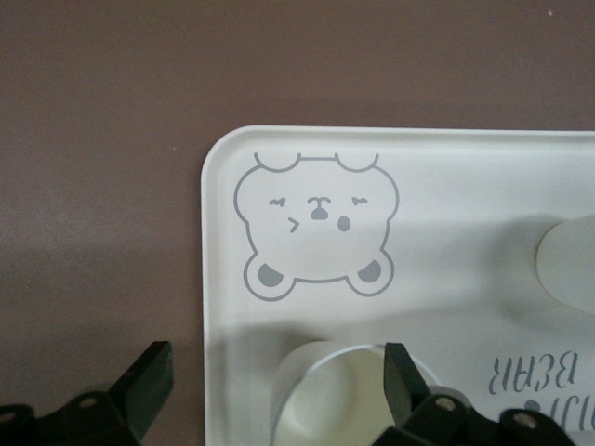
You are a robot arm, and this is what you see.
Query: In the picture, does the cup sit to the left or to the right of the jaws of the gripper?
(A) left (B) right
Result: B
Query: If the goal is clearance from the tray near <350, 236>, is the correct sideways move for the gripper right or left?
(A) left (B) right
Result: A
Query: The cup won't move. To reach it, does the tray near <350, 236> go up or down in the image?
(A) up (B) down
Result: B
